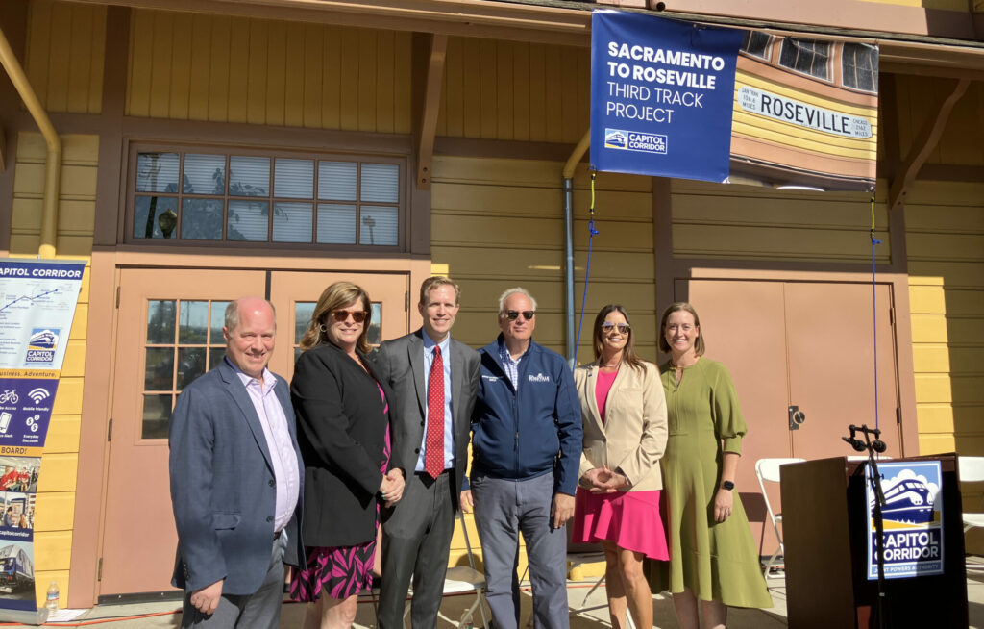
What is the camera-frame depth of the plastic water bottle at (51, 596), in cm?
414.5
